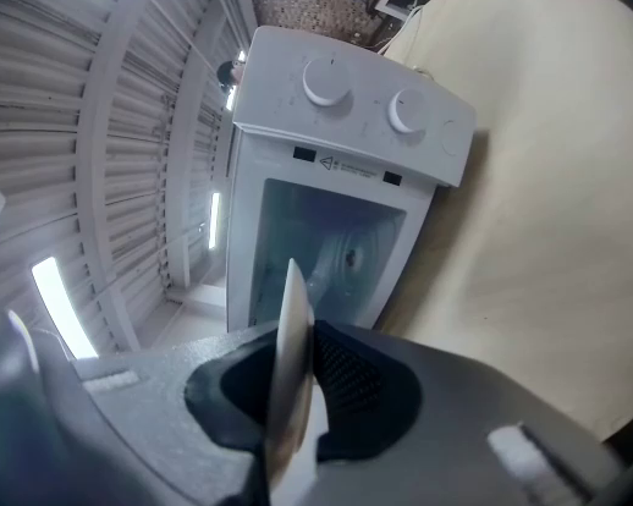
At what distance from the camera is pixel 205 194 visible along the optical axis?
2.601 metres

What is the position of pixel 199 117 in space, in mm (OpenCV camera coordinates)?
(-1784, -2041, 2087)

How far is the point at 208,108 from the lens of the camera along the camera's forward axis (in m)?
2.044

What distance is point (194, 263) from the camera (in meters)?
3.079

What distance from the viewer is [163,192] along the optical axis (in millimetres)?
1967

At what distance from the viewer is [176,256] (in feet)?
8.349

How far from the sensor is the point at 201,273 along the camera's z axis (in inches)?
124.95

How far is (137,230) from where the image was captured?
1.671 metres

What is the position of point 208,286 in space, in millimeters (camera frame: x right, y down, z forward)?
(-2082, 688, 3264)

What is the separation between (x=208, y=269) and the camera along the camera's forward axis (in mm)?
3156

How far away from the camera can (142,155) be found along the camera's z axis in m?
1.445
